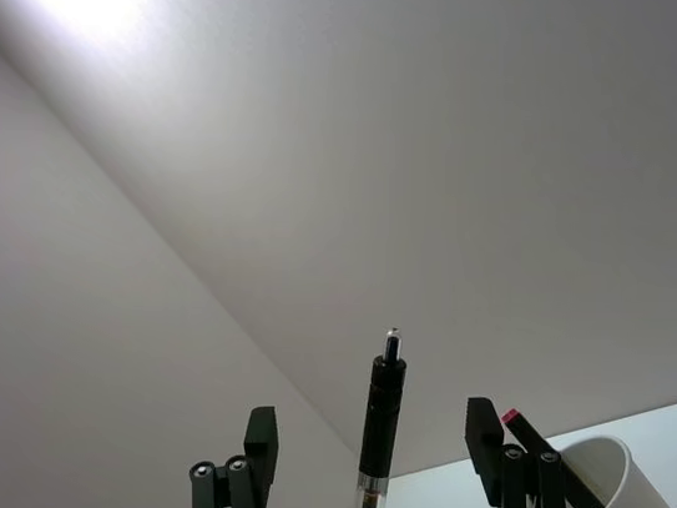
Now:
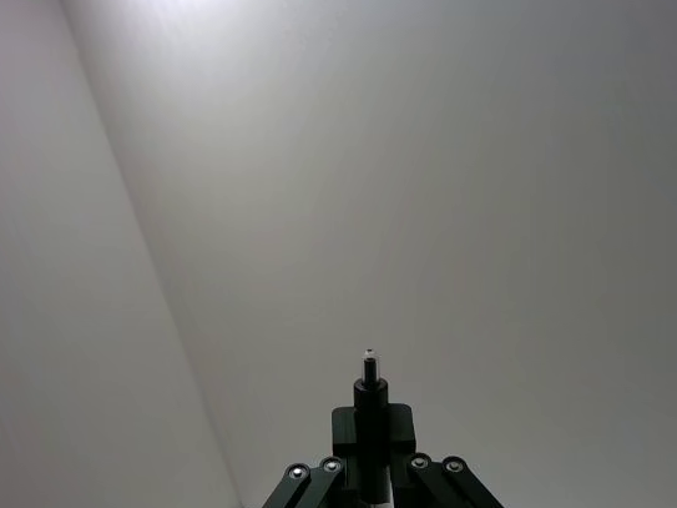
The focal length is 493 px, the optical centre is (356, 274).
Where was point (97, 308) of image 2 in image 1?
[170, 357]
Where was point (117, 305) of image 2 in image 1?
[186, 347]
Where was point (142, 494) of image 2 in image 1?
[274, 503]
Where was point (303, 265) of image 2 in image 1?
[323, 244]
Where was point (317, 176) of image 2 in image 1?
[297, 157]
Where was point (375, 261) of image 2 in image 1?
[382, 212]
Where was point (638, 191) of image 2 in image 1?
[593, 25]
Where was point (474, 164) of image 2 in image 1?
[427, 76]
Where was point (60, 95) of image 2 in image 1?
[62, 185]
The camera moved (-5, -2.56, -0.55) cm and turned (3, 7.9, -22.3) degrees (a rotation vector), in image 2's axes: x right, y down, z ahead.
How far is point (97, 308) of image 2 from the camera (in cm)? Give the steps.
Same point in image 1: (170, 357)
Lens distortion: small
With the camera's turn undone = (170, 357) rotated by (-3, -7.9, 22.3) degrees = (63, 293)
Shift in x = 63 − 97 = -34 px
Pixels from centre = 63 − 356 = -293 px
Depth = (focal length × move right − pixels from centre × move ahead) / shift = (493 × (-5) − (-293) × (-0.55)) / (-34) = (-2465 − 161.15) / (-34) = -2626.15 / (-34) = 77.2 cm
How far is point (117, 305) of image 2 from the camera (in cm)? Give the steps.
Same point in image 1: (186, 347)
Lens distortion: small
With the camera's turn undone = (186, 347) rotated by (-3, -7.9, 22.3) degrees = (84, 290)
Shift in x = 84 − 117 = -33 px
Pixels from centre = 84 − 356 = -272 px
Depth = (focal length × move right − pixels from centre × move ahead) / shift = (493 × (-5) − (-272) × (-0.55)) / (-33) = (-2465 − 149.6) / (-33) = -2614.6 / (-33) = 79.2 cm
